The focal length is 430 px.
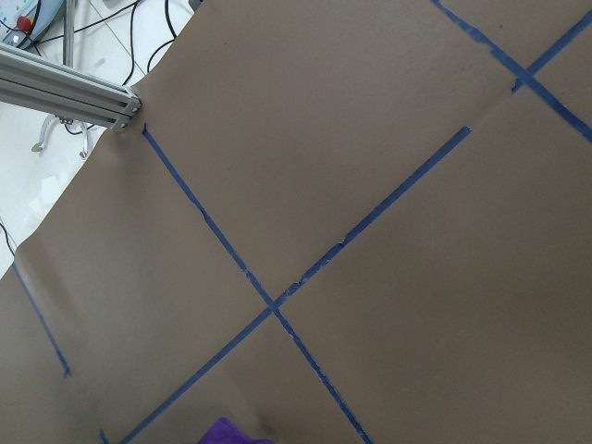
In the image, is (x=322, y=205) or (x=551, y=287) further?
(x=322, y=205)

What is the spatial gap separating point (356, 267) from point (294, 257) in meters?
0.084

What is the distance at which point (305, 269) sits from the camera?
0.548 metres

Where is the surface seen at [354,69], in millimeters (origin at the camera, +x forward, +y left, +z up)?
(521, -70, 184)

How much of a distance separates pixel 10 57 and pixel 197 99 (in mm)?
229

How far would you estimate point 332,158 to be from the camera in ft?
1.748

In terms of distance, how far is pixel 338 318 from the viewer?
0.529 metres

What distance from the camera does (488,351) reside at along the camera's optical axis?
454 mm

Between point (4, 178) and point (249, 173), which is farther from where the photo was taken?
point (4, 178)

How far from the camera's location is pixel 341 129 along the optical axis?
0.528m

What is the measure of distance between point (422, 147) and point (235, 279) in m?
0.302

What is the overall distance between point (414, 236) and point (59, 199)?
0.620m

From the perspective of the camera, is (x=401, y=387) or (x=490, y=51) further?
(x=401, y=387)

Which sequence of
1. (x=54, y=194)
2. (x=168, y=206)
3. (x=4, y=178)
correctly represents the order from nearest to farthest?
(x=168, y=206)
(x=54, y=194)
(x=4, y=178)

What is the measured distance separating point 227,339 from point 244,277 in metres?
0.093

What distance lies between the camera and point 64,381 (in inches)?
29.52

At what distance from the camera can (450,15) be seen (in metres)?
0.473

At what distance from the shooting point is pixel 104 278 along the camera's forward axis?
0.708m

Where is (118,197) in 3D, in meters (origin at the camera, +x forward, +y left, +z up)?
(0.693, 0.289, 0.038)

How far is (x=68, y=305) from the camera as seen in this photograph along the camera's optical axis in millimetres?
745

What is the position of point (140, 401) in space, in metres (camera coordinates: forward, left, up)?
(0.671, 0.247, -0.285)

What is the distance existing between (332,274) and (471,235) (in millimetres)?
168

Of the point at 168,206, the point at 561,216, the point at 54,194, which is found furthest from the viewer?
the point at 54,194
